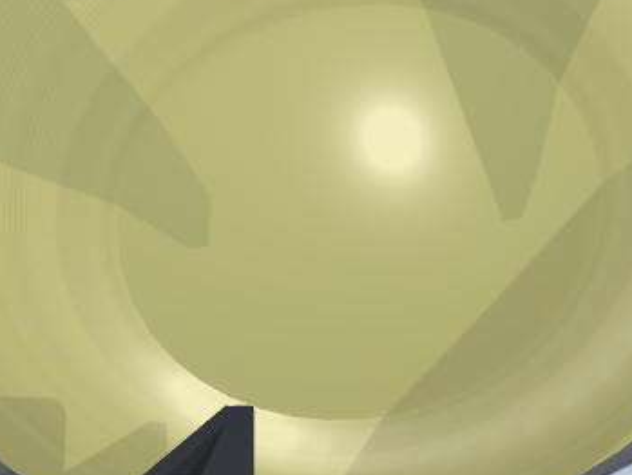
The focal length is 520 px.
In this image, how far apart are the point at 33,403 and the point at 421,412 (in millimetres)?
108

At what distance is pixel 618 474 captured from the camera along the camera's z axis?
19.7 cm

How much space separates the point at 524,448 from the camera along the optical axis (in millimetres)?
167

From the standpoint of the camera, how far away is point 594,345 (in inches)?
5.90

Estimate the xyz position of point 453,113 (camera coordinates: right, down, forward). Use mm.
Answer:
(32, -28, 115)

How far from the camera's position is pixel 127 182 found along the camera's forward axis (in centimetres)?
12.0

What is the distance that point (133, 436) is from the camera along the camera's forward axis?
0.501 feet

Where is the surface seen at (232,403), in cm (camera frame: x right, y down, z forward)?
(-2.4, 4.8, 15.9)

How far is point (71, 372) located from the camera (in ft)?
0.458

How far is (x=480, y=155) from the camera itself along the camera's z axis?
12.0cm

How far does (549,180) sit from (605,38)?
36 millimetres

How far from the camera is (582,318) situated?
14.8cm
